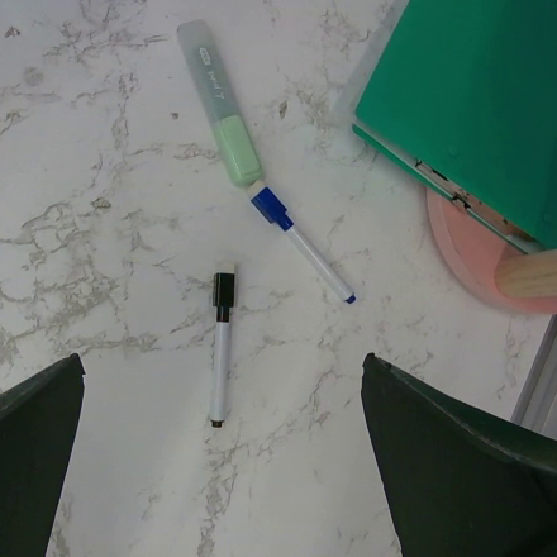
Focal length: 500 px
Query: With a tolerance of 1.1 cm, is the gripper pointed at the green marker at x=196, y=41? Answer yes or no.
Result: No
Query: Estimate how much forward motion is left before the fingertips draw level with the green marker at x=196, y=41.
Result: About 28.5 cm
